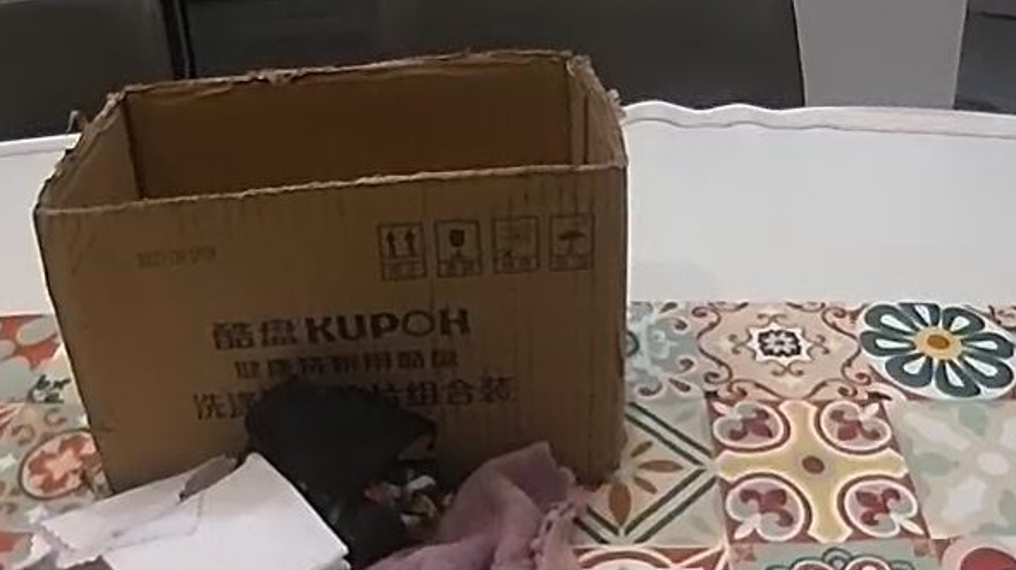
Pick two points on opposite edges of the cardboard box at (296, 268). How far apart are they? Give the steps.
Real size ≈ 23.1 cm
Endpoints: (44, 270), (626, 266)
Size in pixels = √((626 - 44)² + (270 - 266)²) = 582 px
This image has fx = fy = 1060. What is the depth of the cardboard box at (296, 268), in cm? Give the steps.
Depth = focal length · real size / size in pixels = 1060 · 23.1 / 582 = 42.1 cm
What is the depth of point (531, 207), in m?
0.39
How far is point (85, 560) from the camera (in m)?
0.39
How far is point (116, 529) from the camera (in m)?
0.42
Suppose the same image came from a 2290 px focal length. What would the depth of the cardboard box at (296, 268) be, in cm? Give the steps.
Depth = focal length · real size / size in pixels = 2290 · 23.1 / 582 = 90.9 cm
